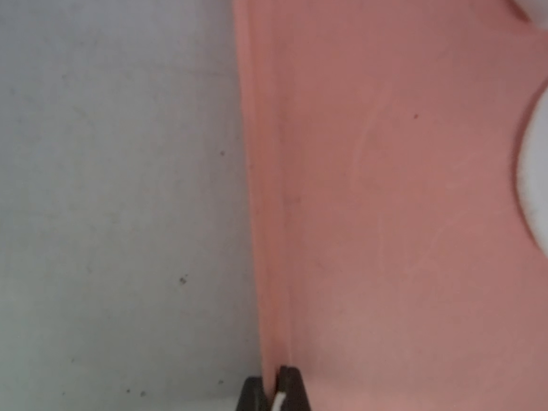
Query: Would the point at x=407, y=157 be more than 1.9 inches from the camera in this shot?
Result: yes
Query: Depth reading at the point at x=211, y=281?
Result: about 3.6 inches
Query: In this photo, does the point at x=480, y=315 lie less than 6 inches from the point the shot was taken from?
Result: yes
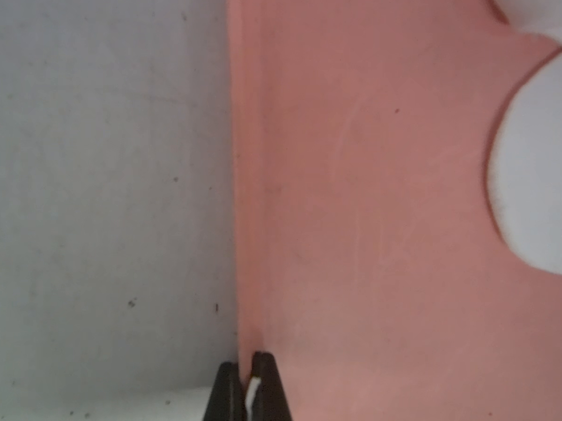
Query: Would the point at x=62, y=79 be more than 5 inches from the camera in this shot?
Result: no
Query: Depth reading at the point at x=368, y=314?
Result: about 4.2 inches
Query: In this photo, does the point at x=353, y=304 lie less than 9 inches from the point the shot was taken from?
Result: yes
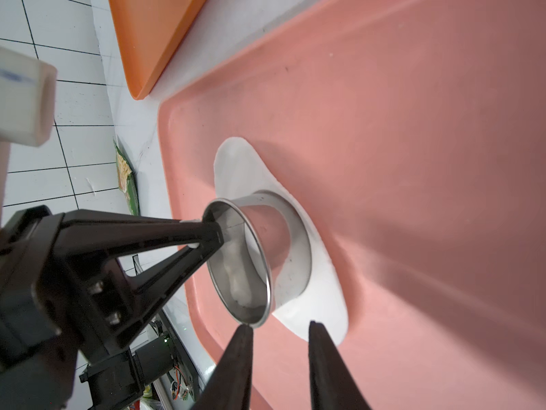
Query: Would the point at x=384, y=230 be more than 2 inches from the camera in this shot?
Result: yes
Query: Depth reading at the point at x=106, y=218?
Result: about 5.1 inches
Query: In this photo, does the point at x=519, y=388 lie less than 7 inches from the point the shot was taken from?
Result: yes
